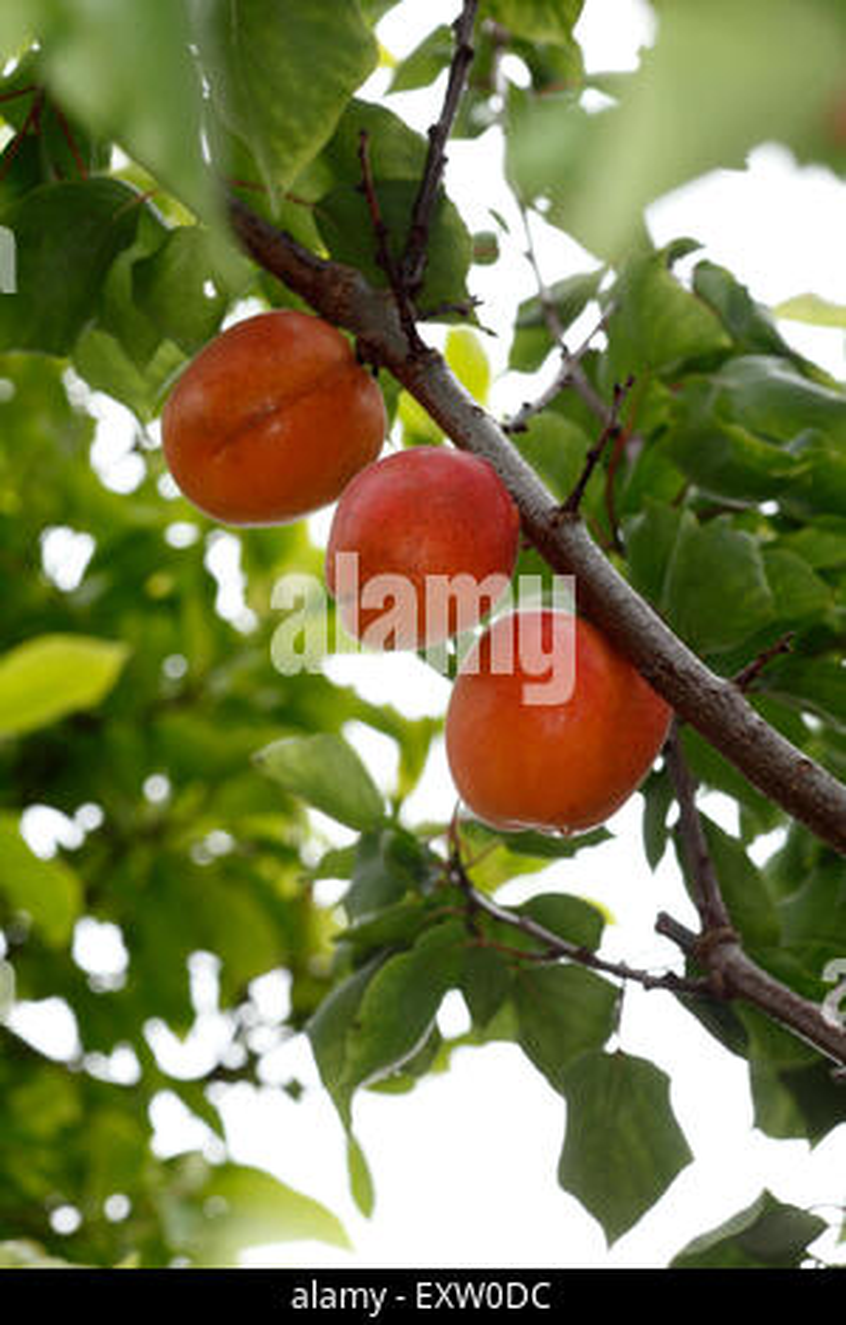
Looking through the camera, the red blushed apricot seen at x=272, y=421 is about 51.3 centimeters away.
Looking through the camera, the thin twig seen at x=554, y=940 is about 56.8 centimeters away.
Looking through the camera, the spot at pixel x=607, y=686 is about 48.5 centimeters away.
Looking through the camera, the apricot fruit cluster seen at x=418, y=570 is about 47.8 centimeters away.
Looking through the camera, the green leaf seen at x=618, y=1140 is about 54.3 centimeters away.
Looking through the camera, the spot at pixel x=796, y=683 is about 55.8 centimeters away.
